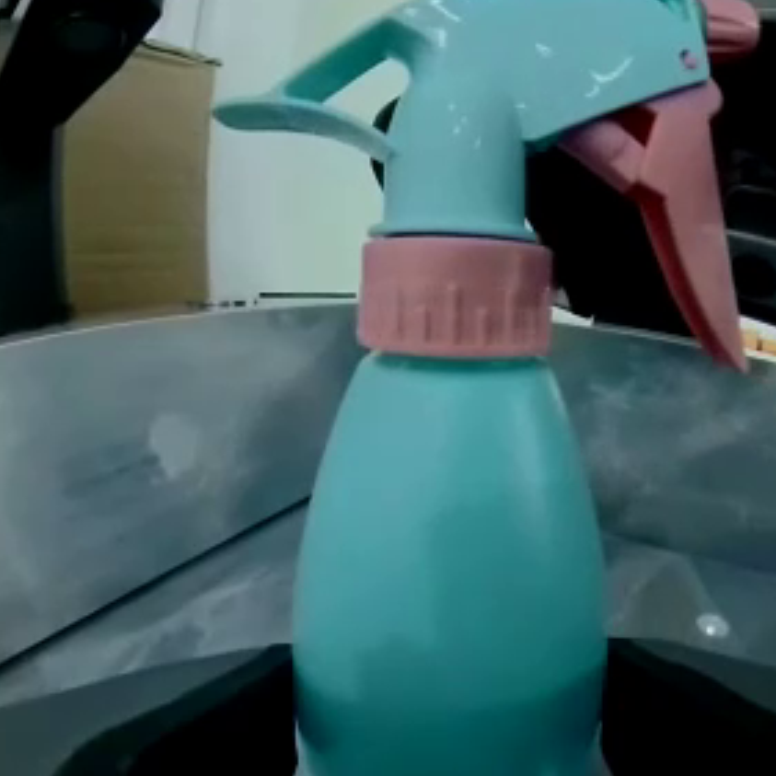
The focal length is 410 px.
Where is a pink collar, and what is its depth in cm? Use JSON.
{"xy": [454, 294], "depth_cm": 5.8}
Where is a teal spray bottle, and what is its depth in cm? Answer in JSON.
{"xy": [448, 619], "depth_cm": 5.8}
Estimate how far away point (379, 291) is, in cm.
6.2
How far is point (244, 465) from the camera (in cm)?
22.9
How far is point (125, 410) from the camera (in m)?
0.162
